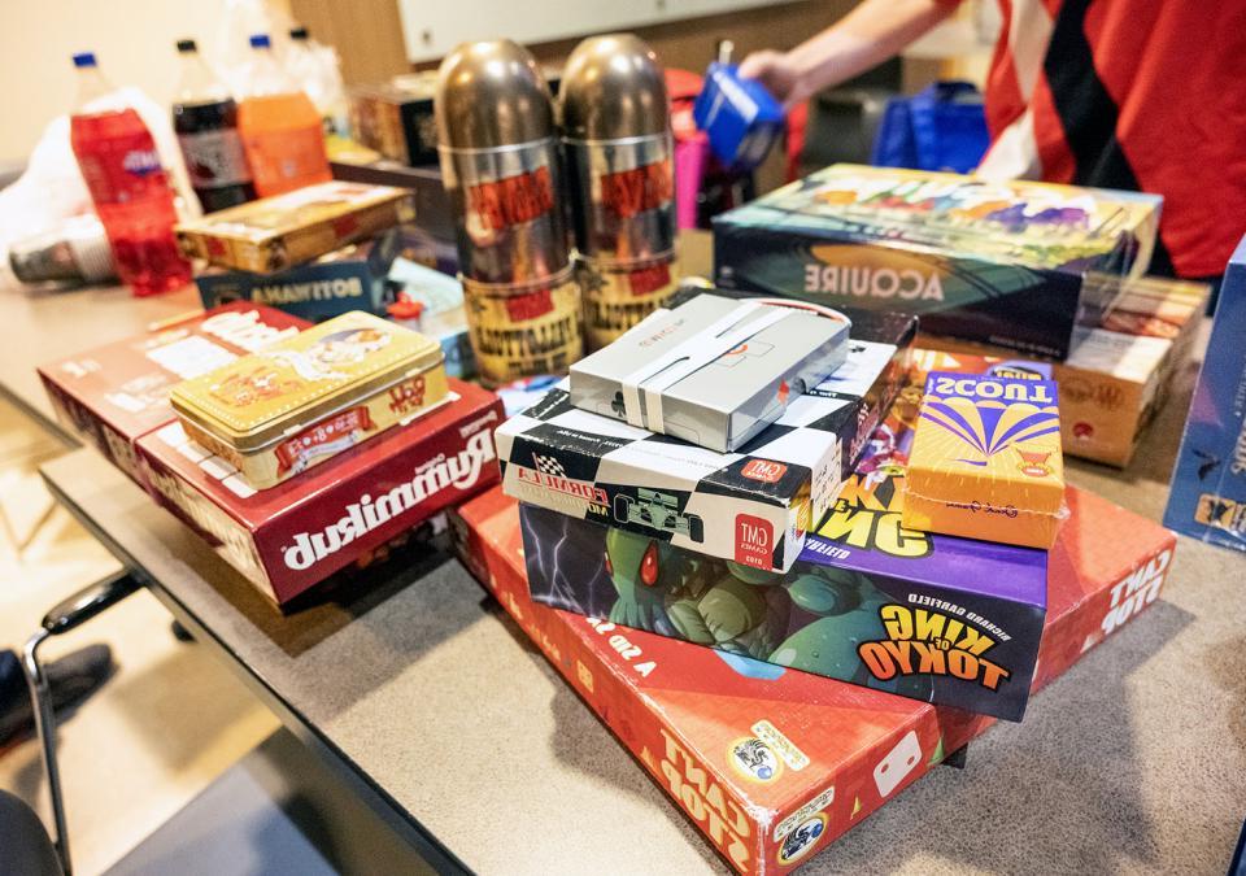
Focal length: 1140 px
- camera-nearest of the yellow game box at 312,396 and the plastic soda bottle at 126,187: the yellow game box
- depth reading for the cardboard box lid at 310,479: 69.3 cm
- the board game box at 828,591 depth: 59.0 cm
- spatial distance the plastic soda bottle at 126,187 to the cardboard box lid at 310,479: 67.5 cm
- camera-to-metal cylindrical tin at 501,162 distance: 79.5 cm
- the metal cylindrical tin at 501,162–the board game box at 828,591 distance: 39.1 cm
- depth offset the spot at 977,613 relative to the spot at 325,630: -16.4 cm
